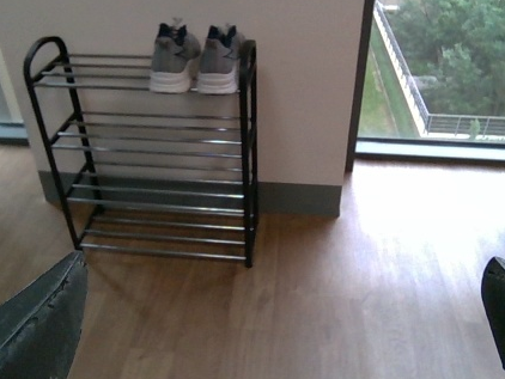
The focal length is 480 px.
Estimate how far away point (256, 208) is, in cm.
128.0
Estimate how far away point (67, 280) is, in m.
0.090
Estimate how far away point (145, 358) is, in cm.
98.1
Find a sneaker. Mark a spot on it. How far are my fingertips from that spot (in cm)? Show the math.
Where the fingertips would meet: at (284, 269), depth ~ 10.0 cm
Sneaker: at (176, 48), depth ~ 96.0 cm
Ahead = object depth - fingertip depth = 96.0 - 10.0 = 86.0 cm
Right of the fingertips ~ -14.9 cm
Down from the fingertips ~ -25.2 cm
Straight-line distance = sqrt(ahead**2 + right**2 + down**2) = sqrt(86.0**2 + (-14.9)**2 + (-25.2)**2) = 90.8 cm
